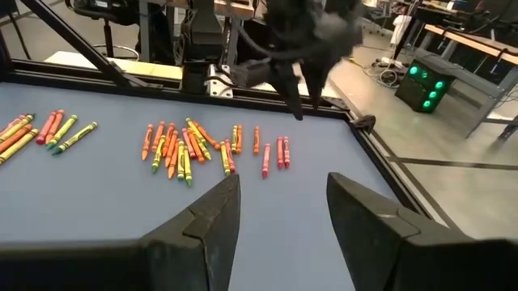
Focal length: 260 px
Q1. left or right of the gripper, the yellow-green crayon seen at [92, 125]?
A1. left

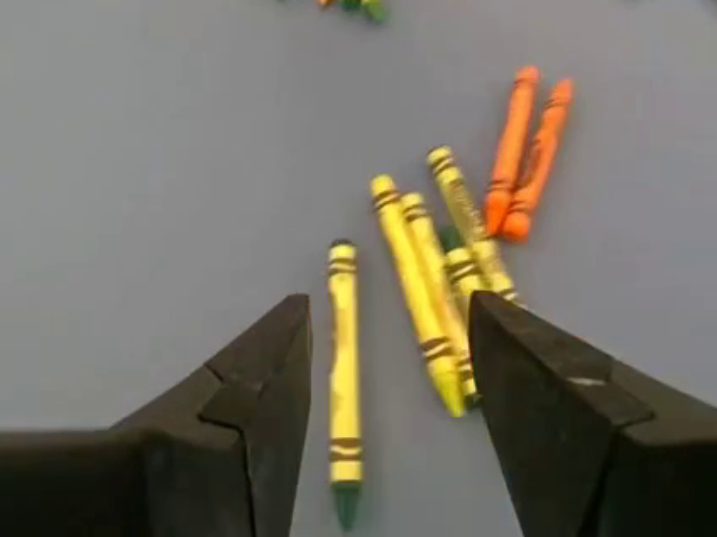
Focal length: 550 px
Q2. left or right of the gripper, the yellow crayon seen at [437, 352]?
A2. right

